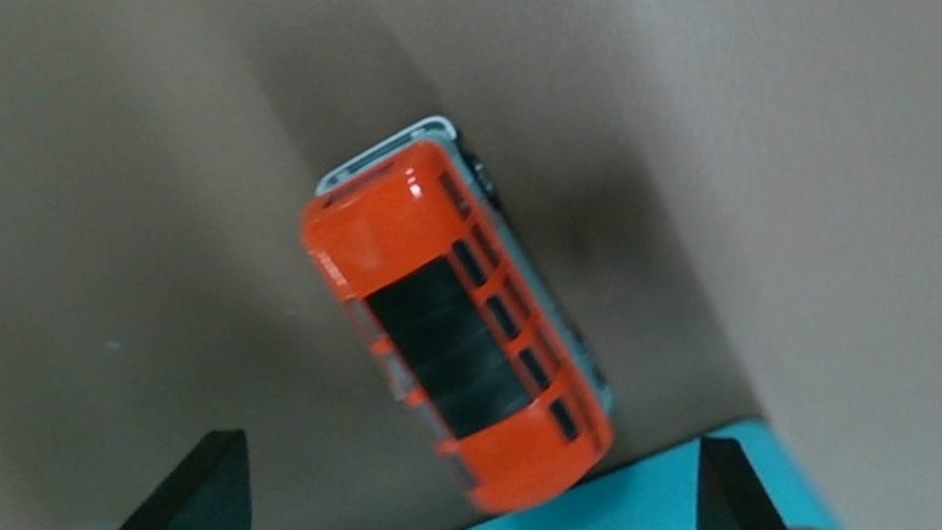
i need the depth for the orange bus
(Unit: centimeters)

21.3

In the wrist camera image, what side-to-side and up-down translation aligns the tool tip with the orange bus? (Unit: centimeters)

left 0.6 / up 1.1

